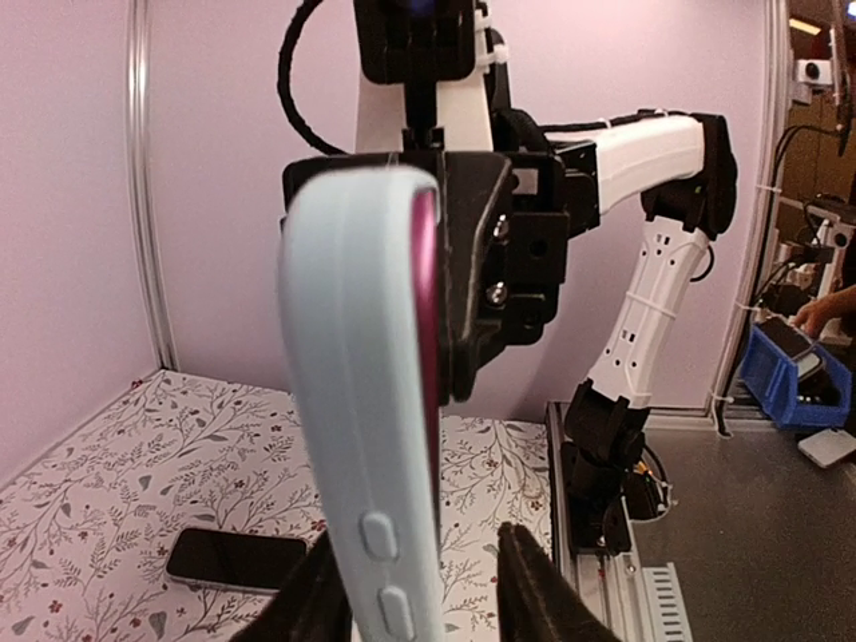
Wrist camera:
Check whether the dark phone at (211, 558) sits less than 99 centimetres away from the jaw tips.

yes

